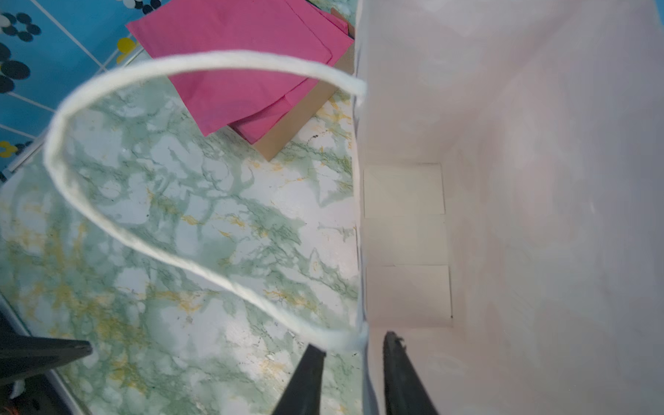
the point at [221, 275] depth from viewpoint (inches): 14.1
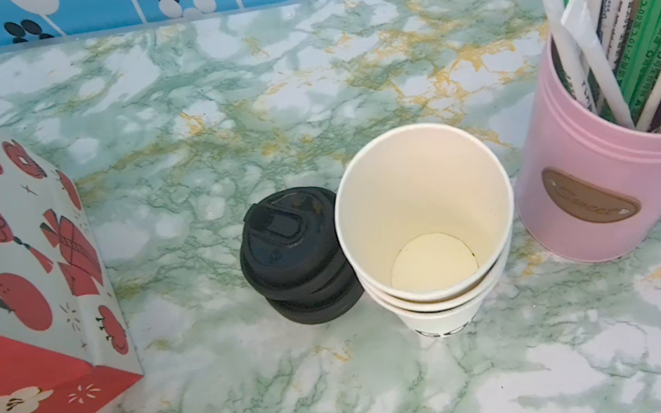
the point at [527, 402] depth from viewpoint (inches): 11.8
